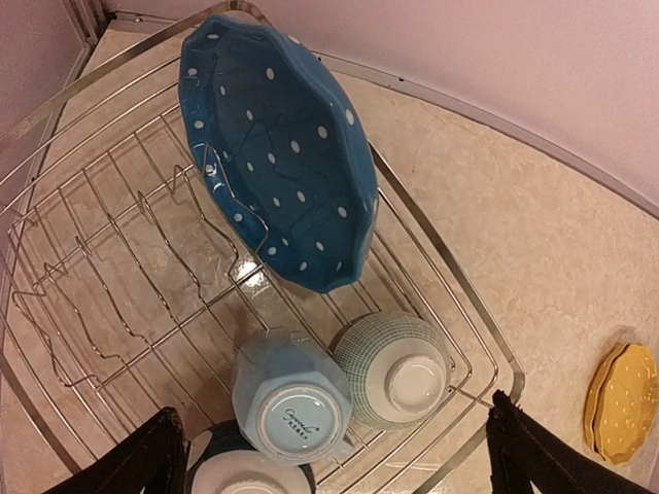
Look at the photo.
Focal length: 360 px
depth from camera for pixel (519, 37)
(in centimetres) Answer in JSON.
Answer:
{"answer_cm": 29.6}
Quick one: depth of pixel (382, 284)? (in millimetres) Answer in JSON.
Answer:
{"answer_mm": 354}
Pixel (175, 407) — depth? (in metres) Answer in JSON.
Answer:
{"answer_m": 0.291}
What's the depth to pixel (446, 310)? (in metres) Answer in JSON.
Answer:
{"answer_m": 0.367}
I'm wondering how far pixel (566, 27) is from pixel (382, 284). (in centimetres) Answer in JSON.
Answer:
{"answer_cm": 32.5}
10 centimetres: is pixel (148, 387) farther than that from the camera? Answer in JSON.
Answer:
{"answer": true}
